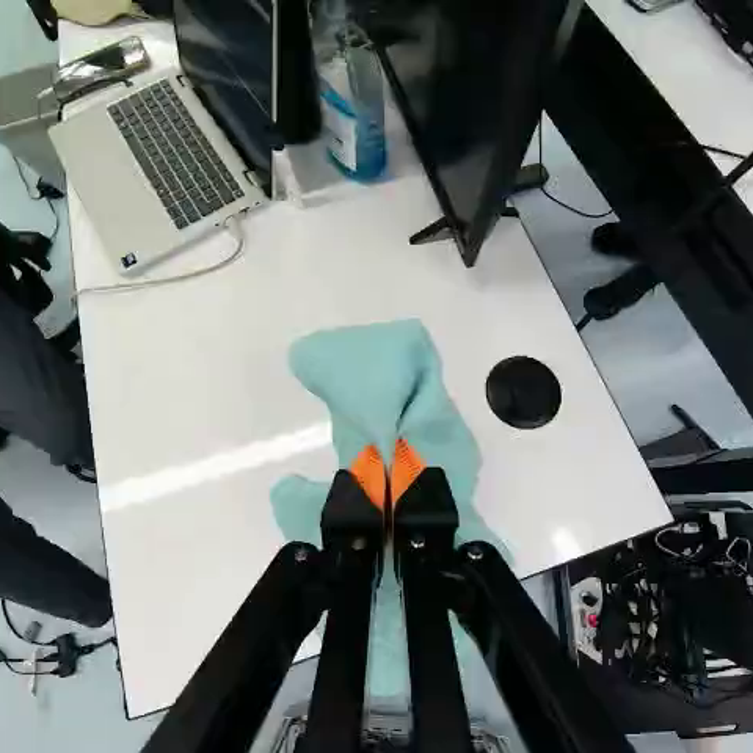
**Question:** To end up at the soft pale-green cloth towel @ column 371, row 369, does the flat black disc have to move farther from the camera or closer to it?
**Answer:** closer

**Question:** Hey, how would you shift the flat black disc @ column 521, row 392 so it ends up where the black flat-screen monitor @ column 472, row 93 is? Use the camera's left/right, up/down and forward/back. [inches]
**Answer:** 3.4 inches to the left, 10.2 inches up, 5.0 inches back

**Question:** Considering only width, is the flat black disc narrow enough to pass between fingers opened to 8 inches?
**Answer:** yep

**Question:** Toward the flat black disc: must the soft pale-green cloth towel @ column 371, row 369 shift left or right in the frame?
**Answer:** right

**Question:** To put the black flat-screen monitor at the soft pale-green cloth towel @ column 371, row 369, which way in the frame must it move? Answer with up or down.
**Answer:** down

